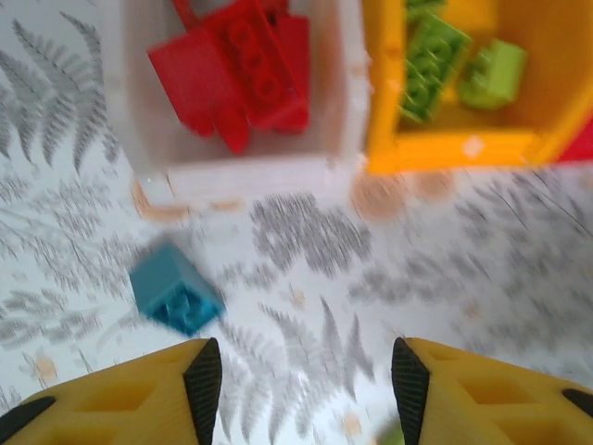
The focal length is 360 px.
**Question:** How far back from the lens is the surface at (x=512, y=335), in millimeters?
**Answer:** 268 millimeters

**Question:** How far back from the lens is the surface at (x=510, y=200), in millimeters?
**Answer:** 263 millimeters

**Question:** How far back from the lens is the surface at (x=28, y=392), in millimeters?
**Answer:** 238 millimeters

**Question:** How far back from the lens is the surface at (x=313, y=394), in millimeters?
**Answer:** 256 millimeters

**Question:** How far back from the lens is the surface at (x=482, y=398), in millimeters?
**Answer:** 70 millimeters

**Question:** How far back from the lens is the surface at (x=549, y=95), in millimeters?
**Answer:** 209 millimeters

